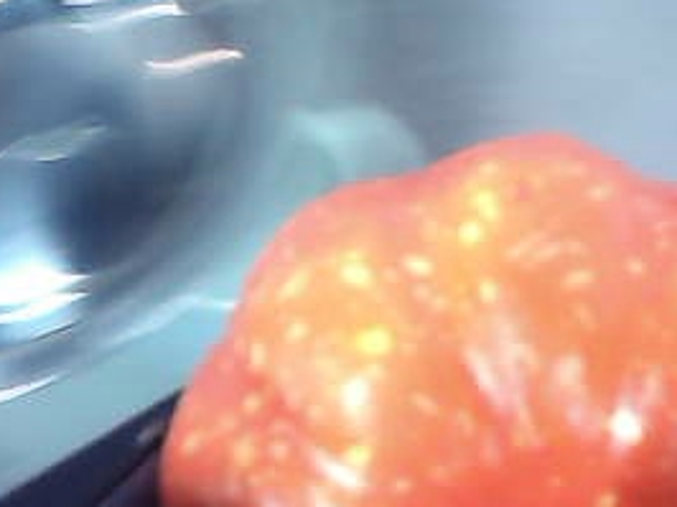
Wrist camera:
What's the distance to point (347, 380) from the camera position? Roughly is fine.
It's about 9 centimetres away.
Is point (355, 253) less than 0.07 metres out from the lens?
no
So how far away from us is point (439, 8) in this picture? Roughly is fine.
It's roughly 51 centimetres from the lens.
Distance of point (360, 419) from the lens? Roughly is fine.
Depth: 9 centimetres.
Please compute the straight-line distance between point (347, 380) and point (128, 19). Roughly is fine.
It comes to 41 centimetres.
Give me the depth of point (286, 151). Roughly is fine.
About 36 centimetres.
